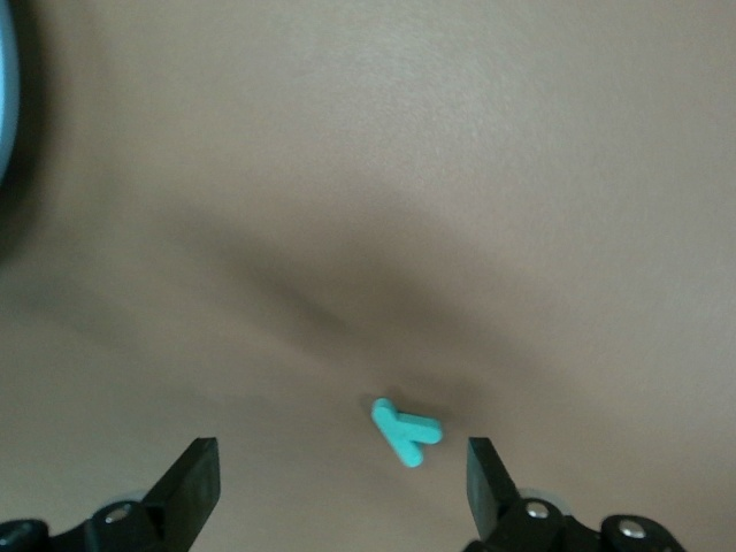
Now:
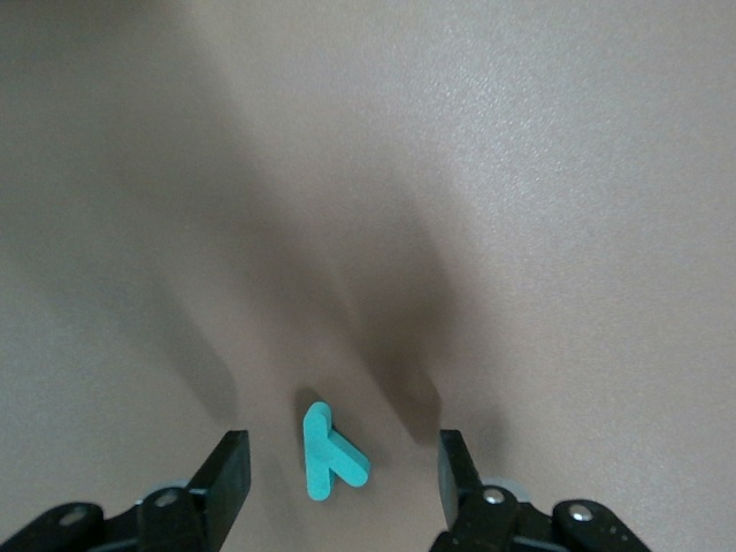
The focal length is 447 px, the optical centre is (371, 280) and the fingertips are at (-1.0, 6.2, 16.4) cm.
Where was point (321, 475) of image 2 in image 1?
[406, 447]
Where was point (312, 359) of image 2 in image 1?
[360, 367]
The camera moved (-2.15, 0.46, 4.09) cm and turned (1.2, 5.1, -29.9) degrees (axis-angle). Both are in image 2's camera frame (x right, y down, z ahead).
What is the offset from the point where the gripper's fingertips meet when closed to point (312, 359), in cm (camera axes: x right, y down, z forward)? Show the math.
Same point in image 1: (360, 367)
Lens distortion: small
Corrected for the turn = (360, 367) rotated by (-1.2, -5.1, 29.9) degrees = (277, 350)
Parallax in x = 277 - 312 = -35 px
Pixels from centre = 277 - 371 = -94 px
Depth = (focal length × move right - pixels from centre × move ahead) / parallax = (447 × (-2.15) - (-94) × 4.09) / (-35) = (-961.05 - (-384.46)) / (-35) = -576.59 / (-35) = 16.5 cm
Right of the camera = (x - centre x) × depth / focal length = (312 - 371) × 16.5 / 447 = -2.2 cm
Down from the camera = (y - centre y) × depth / focal length = (359 - 280) × 16.5 / 447 = 2.9 cm
Offset = (right, down, depth) - fingertips = (-2.2, 2.9, 16.5) - (-1.0, 6.2, 16.4) = (-1.2, -3.3, 0.1) cm
Would the fingertips close on that exact spot? no
